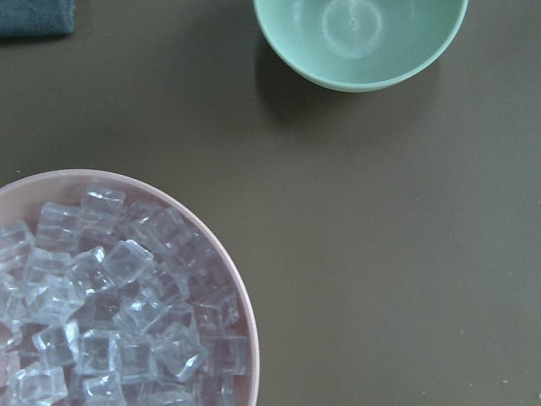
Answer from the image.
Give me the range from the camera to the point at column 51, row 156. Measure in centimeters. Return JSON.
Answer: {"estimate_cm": 35.2}
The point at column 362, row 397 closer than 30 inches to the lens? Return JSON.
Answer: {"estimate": true}
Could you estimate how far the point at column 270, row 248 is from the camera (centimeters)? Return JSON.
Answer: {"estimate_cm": 32.8}
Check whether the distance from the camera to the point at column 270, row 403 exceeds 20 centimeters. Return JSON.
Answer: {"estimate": true}
